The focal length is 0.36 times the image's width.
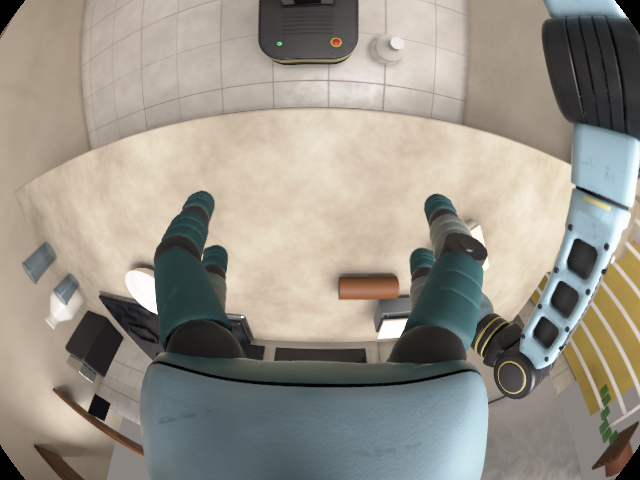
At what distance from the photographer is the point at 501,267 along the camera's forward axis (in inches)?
21.24

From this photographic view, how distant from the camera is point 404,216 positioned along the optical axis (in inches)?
17.83

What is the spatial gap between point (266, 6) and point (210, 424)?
47.62 inches

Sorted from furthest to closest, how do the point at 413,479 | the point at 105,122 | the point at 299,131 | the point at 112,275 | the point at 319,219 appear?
the point at 105,122 → the point at 112,275 → the point at 319,219 → the point at 299,131 → the point at 413,479

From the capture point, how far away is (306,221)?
0.463 metres

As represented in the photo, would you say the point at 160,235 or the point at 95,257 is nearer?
the point at 160,235

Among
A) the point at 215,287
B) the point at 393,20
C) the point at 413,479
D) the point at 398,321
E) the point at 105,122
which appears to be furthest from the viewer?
the point at 105,122

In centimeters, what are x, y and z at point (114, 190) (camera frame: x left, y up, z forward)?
(52.3, 12.6, 40.8)

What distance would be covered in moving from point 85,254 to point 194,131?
0.719 meters

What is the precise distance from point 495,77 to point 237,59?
4.430 feet

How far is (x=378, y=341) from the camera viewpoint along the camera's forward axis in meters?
0.729

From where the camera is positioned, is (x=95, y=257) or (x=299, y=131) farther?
(x=95, y=257)

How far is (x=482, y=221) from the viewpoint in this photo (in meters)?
0.454

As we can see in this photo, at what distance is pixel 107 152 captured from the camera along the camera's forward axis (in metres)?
0.351

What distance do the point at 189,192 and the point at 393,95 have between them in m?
1.153

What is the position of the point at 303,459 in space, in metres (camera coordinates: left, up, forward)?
(0.002, -0.029, 0.020)

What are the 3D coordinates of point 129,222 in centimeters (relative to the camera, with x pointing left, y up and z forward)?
(50.8, 4.7, 46.2)

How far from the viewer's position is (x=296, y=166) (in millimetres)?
398

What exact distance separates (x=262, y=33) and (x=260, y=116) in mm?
776

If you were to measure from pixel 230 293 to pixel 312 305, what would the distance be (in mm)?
231

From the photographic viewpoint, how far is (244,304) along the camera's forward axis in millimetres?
618

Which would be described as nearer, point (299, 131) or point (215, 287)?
point (215, 287)

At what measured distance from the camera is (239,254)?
0.514 metres
